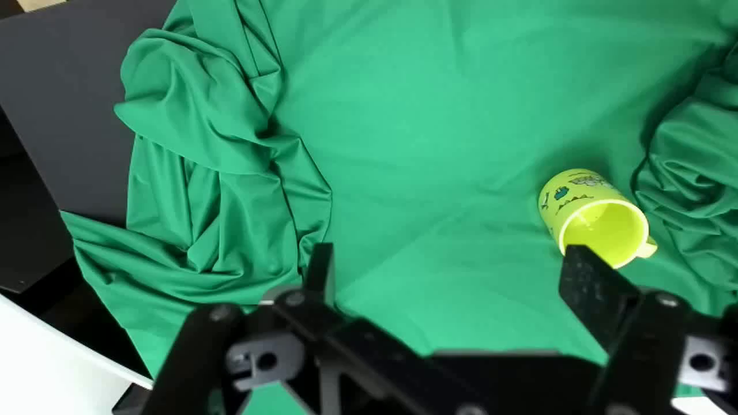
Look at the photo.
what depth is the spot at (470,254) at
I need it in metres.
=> 0.58 metres
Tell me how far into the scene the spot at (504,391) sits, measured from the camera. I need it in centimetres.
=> 8 centimetres
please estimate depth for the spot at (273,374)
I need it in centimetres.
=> 11 centimetres
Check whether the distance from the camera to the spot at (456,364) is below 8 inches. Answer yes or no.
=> yes
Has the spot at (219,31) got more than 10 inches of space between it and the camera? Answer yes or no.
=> yes
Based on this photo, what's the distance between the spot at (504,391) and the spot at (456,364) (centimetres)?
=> 1 centimetre
